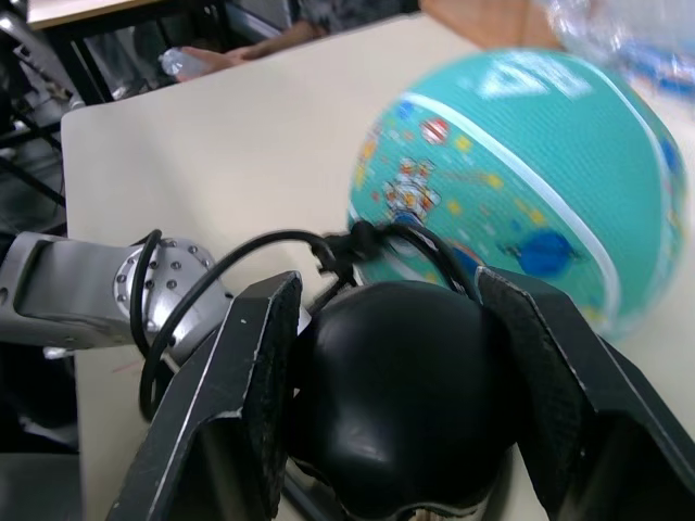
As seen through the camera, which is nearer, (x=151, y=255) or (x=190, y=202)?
(x=151, y=255)

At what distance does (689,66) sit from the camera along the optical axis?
462 mm

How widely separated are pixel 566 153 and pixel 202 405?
16.6 centimetres

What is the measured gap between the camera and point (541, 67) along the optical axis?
0.624ft

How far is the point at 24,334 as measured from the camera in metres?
0.231

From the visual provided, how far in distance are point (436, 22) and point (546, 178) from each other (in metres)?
0.717

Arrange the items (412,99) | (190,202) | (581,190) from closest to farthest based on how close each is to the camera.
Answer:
(581,190) < (412,99) < (190,202)

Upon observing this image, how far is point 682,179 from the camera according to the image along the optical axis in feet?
0.623

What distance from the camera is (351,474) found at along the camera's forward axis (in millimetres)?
67

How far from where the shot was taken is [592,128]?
0.562ft

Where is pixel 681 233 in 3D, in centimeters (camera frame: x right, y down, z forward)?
(15.3, -1.1, 19.1)

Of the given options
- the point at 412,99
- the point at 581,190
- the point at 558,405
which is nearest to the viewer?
the point at 558,405

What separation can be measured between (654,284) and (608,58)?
0.481 metres

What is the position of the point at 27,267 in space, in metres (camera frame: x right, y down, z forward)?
(-0.176, 0.006, 0.229)

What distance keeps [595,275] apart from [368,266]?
9.6 cm

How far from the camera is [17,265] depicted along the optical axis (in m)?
0.226

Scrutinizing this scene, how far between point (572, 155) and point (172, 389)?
0.169 metres

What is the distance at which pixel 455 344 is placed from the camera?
76 millimetres

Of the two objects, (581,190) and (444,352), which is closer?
(444,352)

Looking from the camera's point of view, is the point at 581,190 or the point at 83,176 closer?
the point at 581,190

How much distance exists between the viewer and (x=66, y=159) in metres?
0.570

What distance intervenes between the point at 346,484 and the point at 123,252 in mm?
235

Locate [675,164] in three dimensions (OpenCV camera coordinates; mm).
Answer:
(146, -42, 186)
